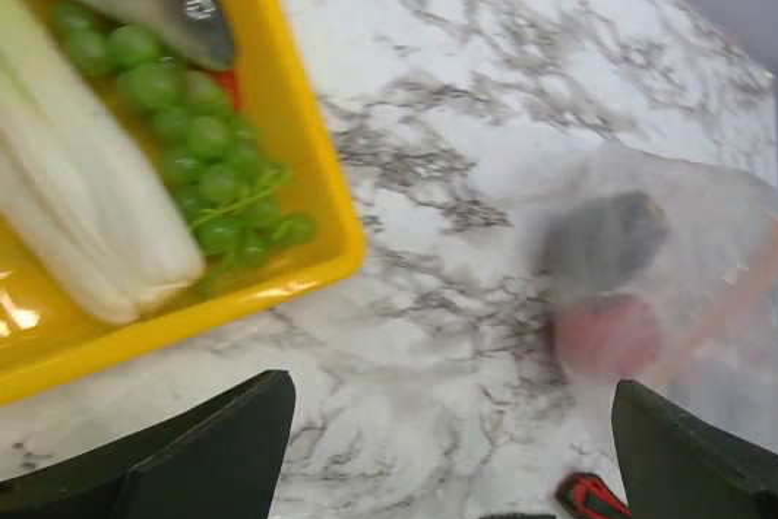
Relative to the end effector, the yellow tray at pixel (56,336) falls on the left.
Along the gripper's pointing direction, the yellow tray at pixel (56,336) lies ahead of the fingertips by 8 centimetres.
